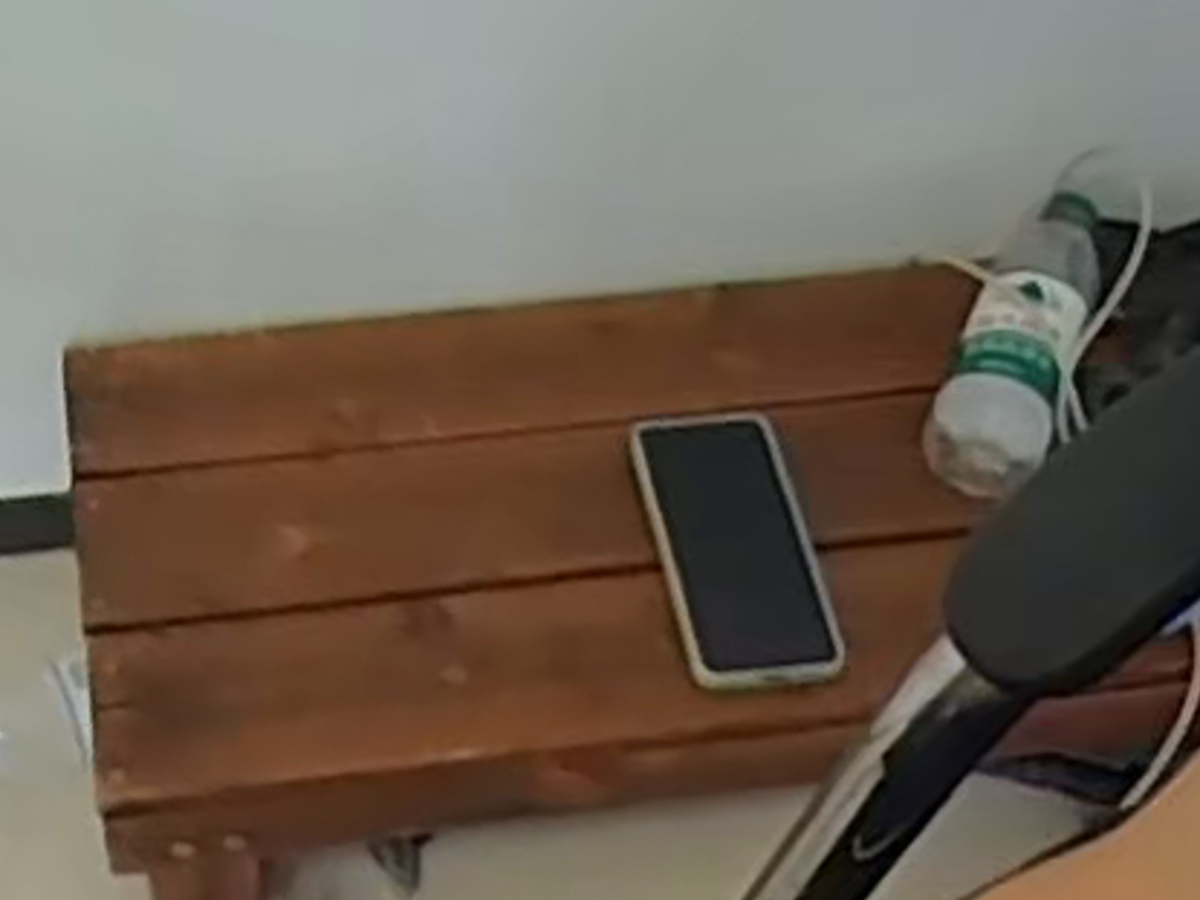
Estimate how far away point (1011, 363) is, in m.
0.999
